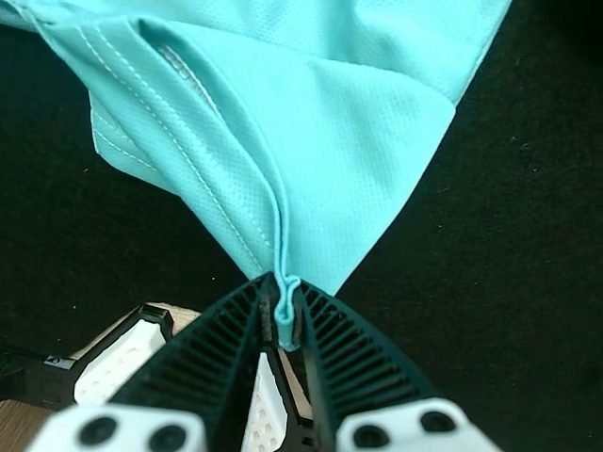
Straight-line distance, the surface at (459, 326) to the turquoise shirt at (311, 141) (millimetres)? roughly 116 mm
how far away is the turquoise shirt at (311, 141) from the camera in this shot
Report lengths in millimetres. roughly 155 mm
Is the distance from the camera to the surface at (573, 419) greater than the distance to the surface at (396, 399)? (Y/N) Y
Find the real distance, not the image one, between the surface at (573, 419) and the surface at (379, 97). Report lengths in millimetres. roughly 206 mm
